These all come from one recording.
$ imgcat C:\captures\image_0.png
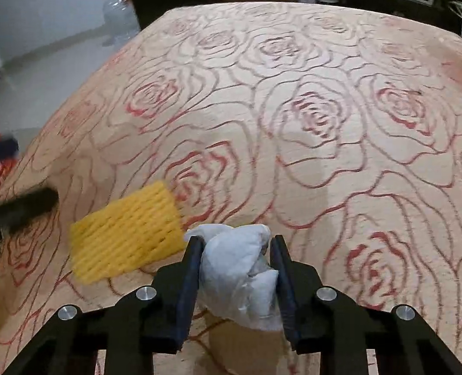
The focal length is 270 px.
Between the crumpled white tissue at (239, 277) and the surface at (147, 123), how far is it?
~0.188m
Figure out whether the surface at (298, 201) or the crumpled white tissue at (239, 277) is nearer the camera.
the crumpled white tissue at (239, 277)
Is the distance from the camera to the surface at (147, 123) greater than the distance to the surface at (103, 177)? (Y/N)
Y
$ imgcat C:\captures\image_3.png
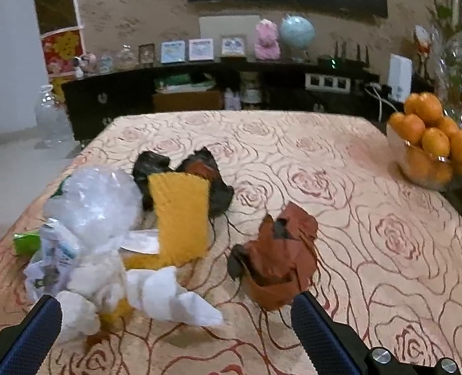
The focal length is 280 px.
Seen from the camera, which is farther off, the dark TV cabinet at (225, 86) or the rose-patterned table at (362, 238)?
the dark TV cabinet
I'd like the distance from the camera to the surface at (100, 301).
~0.178m
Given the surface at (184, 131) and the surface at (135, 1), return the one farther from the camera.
the surface at (135, 1)
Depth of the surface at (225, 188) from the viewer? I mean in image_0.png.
~0.177m
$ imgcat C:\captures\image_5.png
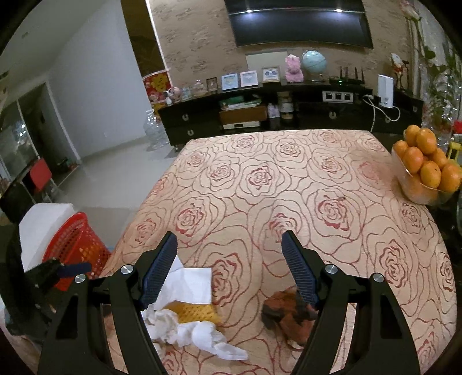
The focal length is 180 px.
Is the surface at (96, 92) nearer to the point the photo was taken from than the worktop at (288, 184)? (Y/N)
N
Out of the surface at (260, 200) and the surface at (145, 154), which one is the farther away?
the surface at (145, 154)
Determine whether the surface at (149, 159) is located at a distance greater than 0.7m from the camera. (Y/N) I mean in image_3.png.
N
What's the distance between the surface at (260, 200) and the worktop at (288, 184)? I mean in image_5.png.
~0.067m
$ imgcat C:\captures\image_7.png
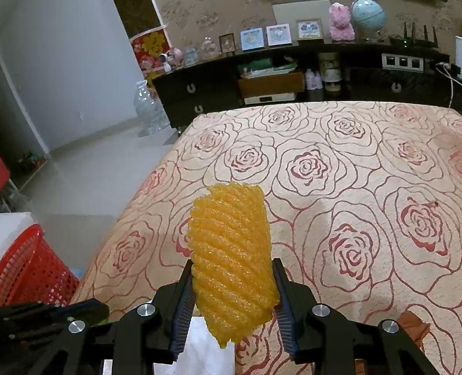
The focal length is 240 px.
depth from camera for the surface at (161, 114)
~1.773m
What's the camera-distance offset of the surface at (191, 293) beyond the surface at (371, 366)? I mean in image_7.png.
~0.047m
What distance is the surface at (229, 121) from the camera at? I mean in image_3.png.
~0.612m
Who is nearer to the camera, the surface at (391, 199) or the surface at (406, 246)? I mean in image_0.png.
the surface at (406, 246)
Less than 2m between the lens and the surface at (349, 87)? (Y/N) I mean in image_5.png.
Y
